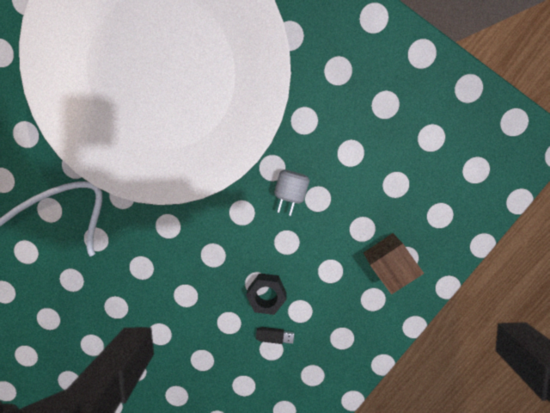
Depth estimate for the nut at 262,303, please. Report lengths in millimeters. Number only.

450

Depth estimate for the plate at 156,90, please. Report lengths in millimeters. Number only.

411

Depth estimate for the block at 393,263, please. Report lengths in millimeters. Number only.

405

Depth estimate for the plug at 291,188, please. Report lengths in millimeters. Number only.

404

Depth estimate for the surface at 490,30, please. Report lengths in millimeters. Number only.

1254

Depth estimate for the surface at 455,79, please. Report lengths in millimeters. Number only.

403

